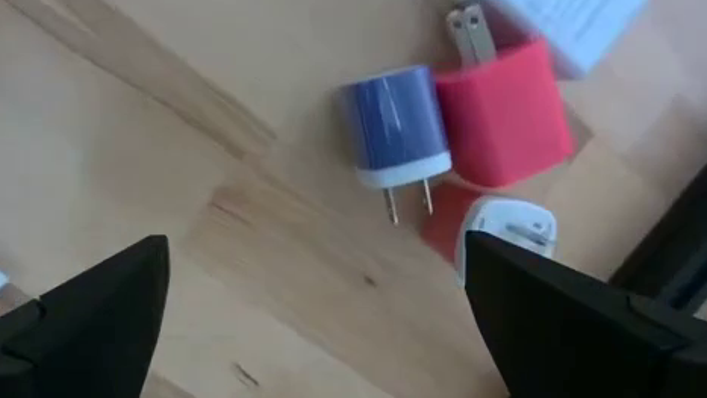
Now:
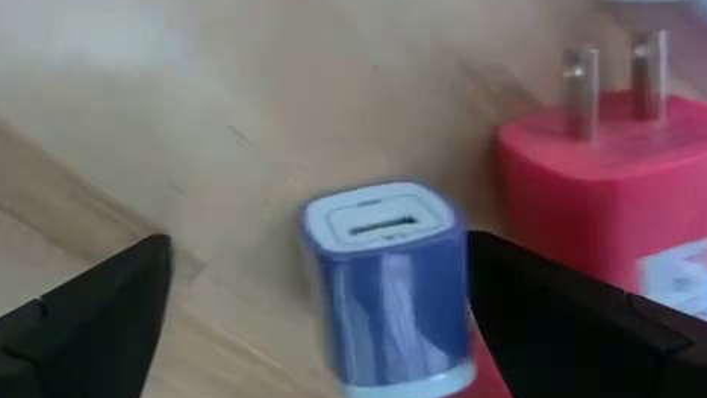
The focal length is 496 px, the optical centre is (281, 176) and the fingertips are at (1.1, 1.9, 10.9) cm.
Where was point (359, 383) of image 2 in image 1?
[376, 167]
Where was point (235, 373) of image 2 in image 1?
[298, 217]
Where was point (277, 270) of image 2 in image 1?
[324, 134]
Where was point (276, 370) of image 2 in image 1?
[326, 214]
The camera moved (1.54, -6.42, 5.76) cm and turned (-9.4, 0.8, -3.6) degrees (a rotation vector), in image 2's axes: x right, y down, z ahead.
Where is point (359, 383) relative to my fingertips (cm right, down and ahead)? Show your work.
Same point in image 1: (376, 167)
Lens distortion: small
With the camera's turn undone = (376, 167) rotated by (9.4, -0.8, 3.6) degrees = (373, 91)
Disparity in y = 91 - 383 = -292 px
Pixels from centre = 91 - 176 = -85 px
Depth = (focal length * move down - pixels from centre * move ahead) / disparity = (496 * (-6.42) - (-85) * 5.76) / (-292) = (-3184.32 - (-489.6)) / (-292) = -2694.72 / (-292) = 9.2 cm
Right of the camera = (x - centre x) * depth / focal length = (359 - 281) * 9.2 / 496 = 1.4 cm
Down from the camera = (y - centre y) * depth / focal length = (383 - 176) * 9.2 / 496 = 3.8 cm
Offset = (right, down, depth) - fingertips = (1.4, 3.8, 9.2) - (1.1, 1.9, 10.9) = (0.3, 1.9, -1.7) cm
Would closing now pinch that exact spot? maybe
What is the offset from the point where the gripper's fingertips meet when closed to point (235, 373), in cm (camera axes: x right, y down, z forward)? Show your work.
Same point in image 1: (298, 217)
Lens distortion: small
With the camera's turn undone = (298, 217) rotated by (9.4, -0.8, 3.6) degrees = (291, 136)
Disparity in y = 136 - 373 = -237 px
Pixels from centre = 136 - 176 = -40 px
Depth = (focal length * move down - pixels from centre * move ahead) / disparity = (496 * (-6.42) - (-40) * 5.76) / (-237) = (-3184.32 - (-230.4)) / (-237) = -2953.92 / (-237) = 12.5 cm
Right of the camera = (x - centre x) * depth / focal length = (235 - 281) * 12.5 / 496 = -1.2 cm
Down from the camera = (y - centre y) * depth / focal length = (373 - 176) * 12.5 / 496 = 5.0 cm
Offset = (right, down, depth) - fingertips = (-1.2, 5.0, 12.5) - (1.1, 1.9, 10.9) = (-2.3, 3.1, 1.6) cm
Would closing now pinch that exact spot? no
